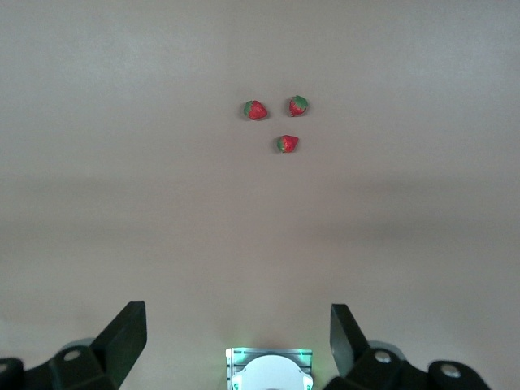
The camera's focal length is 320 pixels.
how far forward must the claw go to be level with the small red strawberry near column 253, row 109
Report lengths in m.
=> 0.398 meters.
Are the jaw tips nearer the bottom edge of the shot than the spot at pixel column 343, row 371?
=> No.
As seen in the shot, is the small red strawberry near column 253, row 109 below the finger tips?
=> No.
